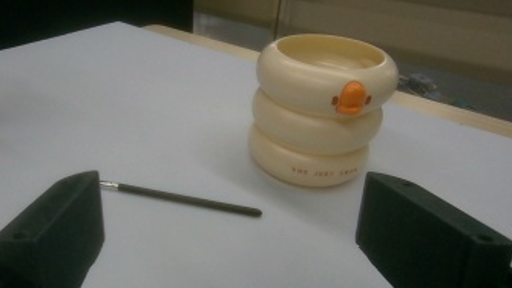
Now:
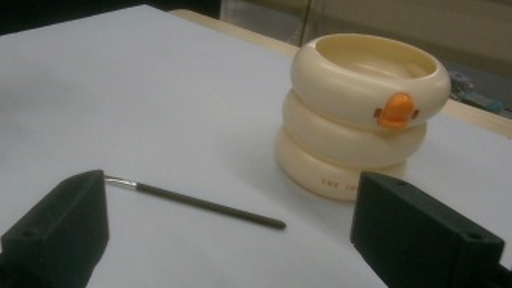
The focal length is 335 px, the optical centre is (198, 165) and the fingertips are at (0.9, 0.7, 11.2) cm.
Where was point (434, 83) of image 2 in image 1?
[383, 72]
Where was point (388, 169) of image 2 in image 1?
[352, 153]
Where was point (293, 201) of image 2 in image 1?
[267, 190]
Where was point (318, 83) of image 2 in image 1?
[280, 78]
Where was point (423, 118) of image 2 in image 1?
[377, 104]
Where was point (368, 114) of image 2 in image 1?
[327, 102]
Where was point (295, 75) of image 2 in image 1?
[260, 74]
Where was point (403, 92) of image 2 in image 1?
[356, 80]
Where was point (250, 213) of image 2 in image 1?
[227, 204]
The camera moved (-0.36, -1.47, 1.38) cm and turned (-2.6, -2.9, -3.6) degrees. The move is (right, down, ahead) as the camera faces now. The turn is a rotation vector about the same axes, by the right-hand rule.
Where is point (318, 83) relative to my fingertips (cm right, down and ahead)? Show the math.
Same point in image 1: (280, 78)
Lens distortion: small
With the camera's turn undone = (280, 78) rotated by (2.6, 2.9, 3.6) degrees = (305, 66)
Parallax in y = 66 − 83 = -17 px
Pixels from centre = 66 − 165 = -99 px
Depth = (focal length × move down − pixels from centre × move ahead) ÷ parallax = (335 × (-1.47) − (-99) × 1.38) ÷ (-17) = (-492.45 − (-136.62)) ÷ (-17) = -355.83 ÷ (-17) = 20.9 cm
Right of the camera = (x − centre x) × depth ÷ focal length = (318 − 198) × 20.9 ÷ 335 = 7.5 cm
Down from the camera = (y − centre y) × depth ÷ focal length = (83 − 165) × 20.9 ÷ 335 = -5.1 cm
Offset = (right, down, depth) − fingertips = (7.5, -5.1, 20.9) − (0.9, 0.7, 11.2) = (6.6, -5.8, 9.7) cm
Would the fingertips close on that exact spot? no
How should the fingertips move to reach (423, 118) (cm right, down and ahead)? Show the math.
Same point in image 1: (377, 104)
Lens distortion: small
With the camera's turn undone = (377, 104) rotated by (2.6, 2.9, 3.6) degrees = (405, 99)
Parallax in y = 99 − 118 = -19 px
Pixels from centre = 99 − 165 = -66 px
Depth = (focal length × move down − pixels from centre × move ahead) ÷ parallax = (335 × (-1.47) − (-66) × 1.38) ÷ (-19) = (-492.45 − (-91.08)) ÷ (-19) = -401.37 ÷ (-19) = 21.1 cm
Right of the camera = (x − centre x) × depth ÷ focal length = (423 − 198) × 21.1 ÷ 335 = 14.2 cm
Down from the camera = (y − centre y) × depth ÷ focal length = (118 − 165) × 21.1 ÷ 335 = -3.0 cm
Offset = (right, down, depth) − fingertips = (14.2, -3.0, 21.1) − (0.9, 0.7, 11.2) = (13.3, -3.7, 9.9) cm
Would the fingertips close on that exact spot? no
